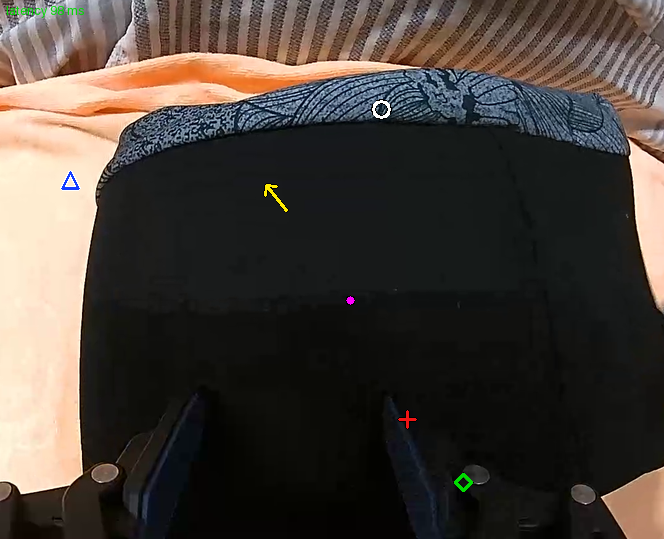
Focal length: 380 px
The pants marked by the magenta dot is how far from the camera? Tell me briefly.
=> Roughly 121mm.
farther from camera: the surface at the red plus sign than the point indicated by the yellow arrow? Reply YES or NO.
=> NO
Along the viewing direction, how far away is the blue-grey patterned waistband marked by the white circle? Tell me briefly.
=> I'd estimate 144mm.
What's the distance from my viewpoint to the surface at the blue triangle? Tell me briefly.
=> That's 176mm.
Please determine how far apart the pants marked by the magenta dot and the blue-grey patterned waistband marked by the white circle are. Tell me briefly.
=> Close to 78mm.
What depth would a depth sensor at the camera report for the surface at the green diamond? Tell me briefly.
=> 72mm, roughly.
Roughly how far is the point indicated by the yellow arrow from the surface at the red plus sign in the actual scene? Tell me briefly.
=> Straight line: 90mm.
